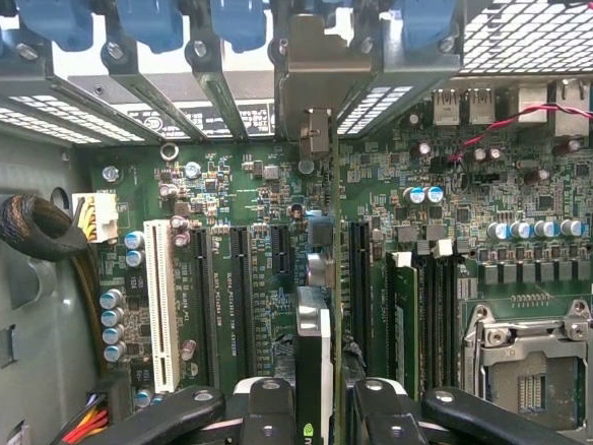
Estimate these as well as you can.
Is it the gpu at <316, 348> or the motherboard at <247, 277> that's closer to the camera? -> gpu
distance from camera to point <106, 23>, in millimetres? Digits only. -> 94
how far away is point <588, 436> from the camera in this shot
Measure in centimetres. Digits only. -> 22.1
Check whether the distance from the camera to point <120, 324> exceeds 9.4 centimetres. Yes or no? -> Yes
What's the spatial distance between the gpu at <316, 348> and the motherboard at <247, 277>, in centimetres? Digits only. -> 8.8
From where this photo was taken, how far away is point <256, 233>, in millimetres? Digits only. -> 209
